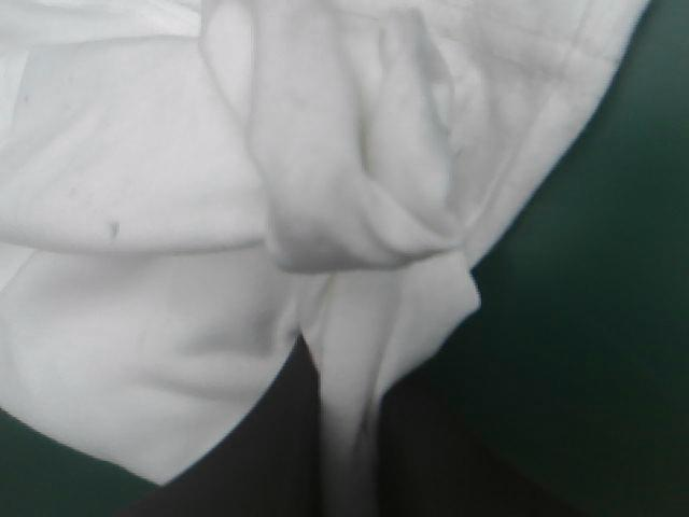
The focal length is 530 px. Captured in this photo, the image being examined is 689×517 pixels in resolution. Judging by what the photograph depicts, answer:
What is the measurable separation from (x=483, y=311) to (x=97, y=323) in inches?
3.89

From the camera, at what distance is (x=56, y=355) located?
14.6 centimetres

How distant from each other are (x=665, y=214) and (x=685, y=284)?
13 millimetres

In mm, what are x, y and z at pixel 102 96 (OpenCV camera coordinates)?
(-61, -35, 135)

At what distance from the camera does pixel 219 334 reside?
0.128 m

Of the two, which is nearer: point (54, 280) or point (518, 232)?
point (518, 232)

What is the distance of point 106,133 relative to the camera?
13.3 cm

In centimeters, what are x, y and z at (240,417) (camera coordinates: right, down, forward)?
(-2.5, 4.4, 12.8)

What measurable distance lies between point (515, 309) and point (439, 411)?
35mm

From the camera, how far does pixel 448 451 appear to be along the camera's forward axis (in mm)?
75

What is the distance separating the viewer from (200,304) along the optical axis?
12.9cm

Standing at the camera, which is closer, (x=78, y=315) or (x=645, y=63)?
(x=645, y=63)

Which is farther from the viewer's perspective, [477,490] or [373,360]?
[373,360]

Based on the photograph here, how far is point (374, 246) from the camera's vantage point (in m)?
0.111

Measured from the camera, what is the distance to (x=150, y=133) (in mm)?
129

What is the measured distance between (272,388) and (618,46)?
8.7 centimetres

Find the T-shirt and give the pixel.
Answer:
[345, 217]

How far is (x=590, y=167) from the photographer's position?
0.102 meters
